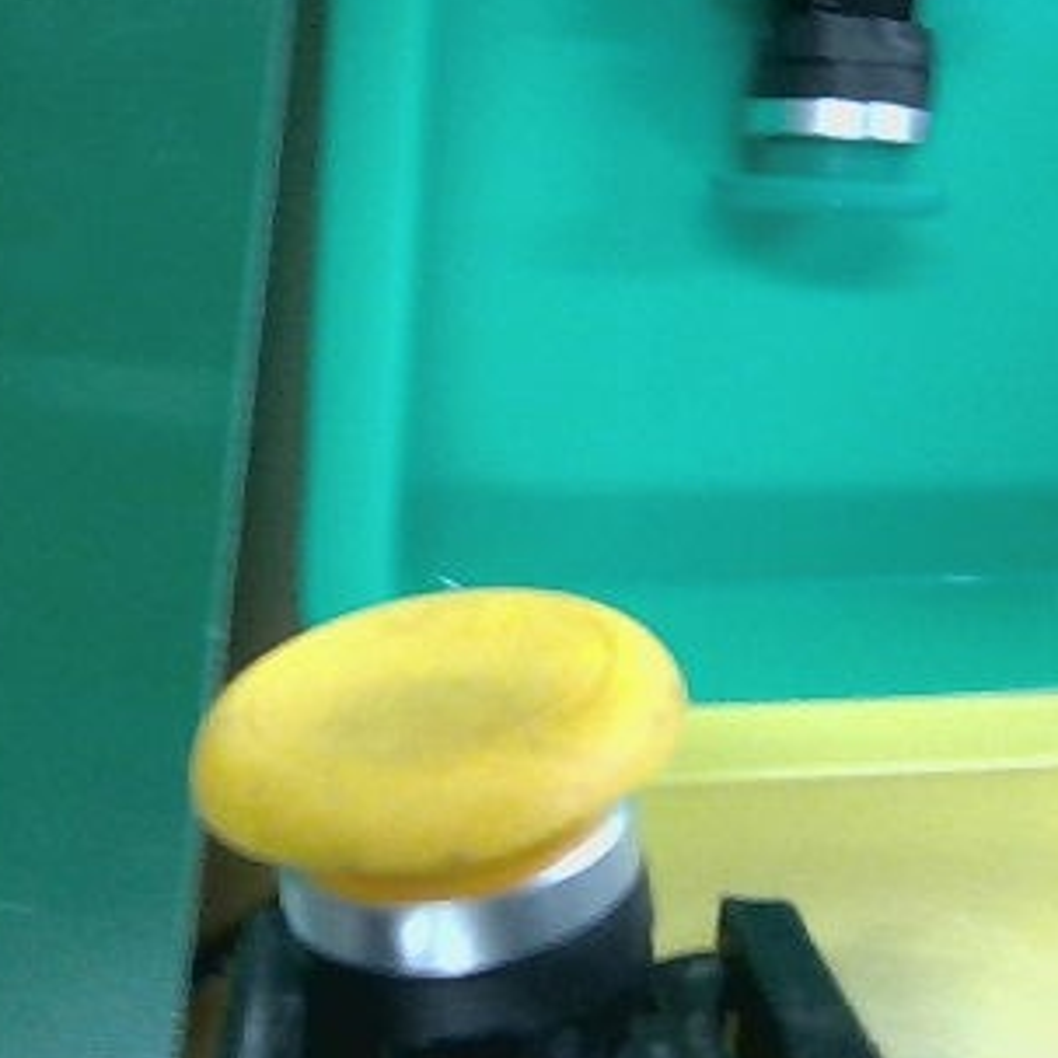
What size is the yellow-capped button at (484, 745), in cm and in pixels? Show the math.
Actual size ≈ 4.5 cm
Endpoints: (197, 745), (672, 745)
Size in the image = 672 − 197 = 475 px
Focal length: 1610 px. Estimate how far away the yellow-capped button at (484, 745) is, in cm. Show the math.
Distance from the camera = focal length × actual size / size in the image = 1610 × 4.5 / 475 = 15.3 cm
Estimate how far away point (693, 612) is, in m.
0.29
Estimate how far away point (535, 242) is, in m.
0.28
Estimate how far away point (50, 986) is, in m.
0.21
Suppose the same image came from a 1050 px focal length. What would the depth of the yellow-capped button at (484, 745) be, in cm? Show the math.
Distance from the camera = focal length × actual size / size in the image = 1050 × 4.5 / 475 = 9.9 cm
